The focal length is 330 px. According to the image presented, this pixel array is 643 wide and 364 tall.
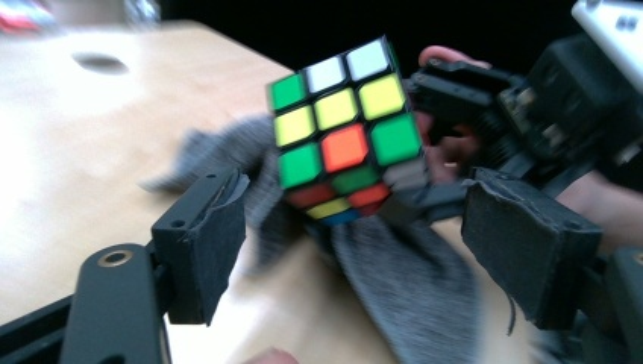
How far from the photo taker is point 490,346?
9.21 inches

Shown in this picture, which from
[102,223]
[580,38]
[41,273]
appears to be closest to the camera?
[580,38]

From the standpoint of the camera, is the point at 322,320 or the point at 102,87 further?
the point at 102,87

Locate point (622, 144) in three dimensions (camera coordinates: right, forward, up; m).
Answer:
(0.145, 0.157, 0.018)

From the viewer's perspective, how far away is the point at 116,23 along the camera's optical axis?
1.508 meters

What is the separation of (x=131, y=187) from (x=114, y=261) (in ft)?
0.685

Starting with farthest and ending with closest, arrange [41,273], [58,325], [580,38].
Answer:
[41,273] → [580,38] → [58,325]

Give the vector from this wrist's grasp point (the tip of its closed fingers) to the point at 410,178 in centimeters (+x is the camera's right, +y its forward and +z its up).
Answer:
(3.3, 4.8, 0.4)

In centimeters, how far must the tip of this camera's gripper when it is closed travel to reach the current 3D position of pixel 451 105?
11.7

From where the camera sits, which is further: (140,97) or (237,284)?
(140,97)

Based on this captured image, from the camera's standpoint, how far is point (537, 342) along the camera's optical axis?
25.1 cm

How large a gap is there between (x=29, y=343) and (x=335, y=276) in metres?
0.199

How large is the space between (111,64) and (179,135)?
0.523 feet

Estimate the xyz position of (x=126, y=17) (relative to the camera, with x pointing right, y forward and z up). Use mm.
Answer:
(-909, 1524, 770)

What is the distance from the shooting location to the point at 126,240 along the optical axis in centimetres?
21.4

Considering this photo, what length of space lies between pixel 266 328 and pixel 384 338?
78 millimetres

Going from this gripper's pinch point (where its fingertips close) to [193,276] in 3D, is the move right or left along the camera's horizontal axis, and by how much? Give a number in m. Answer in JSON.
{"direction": "left", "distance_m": 0.037}

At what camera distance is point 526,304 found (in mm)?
76

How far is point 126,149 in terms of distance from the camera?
0.281m

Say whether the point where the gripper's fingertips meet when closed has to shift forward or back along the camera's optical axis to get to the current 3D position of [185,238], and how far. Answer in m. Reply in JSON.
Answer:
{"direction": "back", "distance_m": 0.043}

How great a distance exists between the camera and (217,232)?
3.15 inches

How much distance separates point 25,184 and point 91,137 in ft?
0.227

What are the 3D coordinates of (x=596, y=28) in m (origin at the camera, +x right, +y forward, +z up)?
(0.123, 0.146, 0.069)

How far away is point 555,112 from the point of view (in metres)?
0.166

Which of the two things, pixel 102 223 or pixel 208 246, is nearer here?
pixel 208 246

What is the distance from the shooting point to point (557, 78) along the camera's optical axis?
160mm

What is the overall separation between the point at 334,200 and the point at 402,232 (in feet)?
0.428
